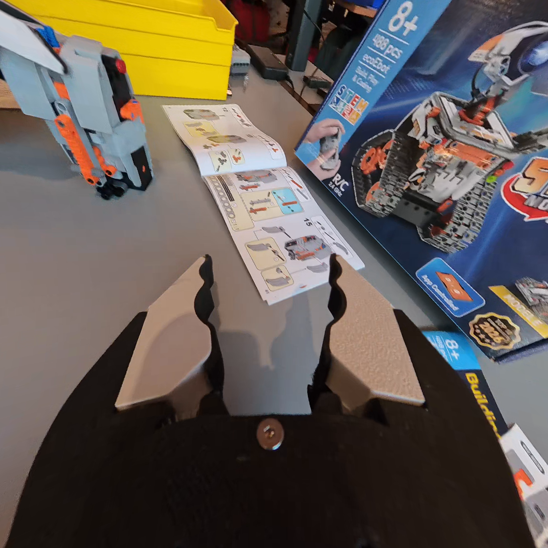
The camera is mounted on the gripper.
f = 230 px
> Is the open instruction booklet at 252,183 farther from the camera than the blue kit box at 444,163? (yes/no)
yes
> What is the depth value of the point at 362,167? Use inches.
The camera is 10.0in from the point at 362,167.
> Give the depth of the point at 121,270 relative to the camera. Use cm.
It's about 19.8cm away.
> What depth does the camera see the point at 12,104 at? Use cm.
28.2cm from the camera.
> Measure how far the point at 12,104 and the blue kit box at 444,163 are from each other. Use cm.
Close to 49.0cm.
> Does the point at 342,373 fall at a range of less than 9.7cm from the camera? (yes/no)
yes
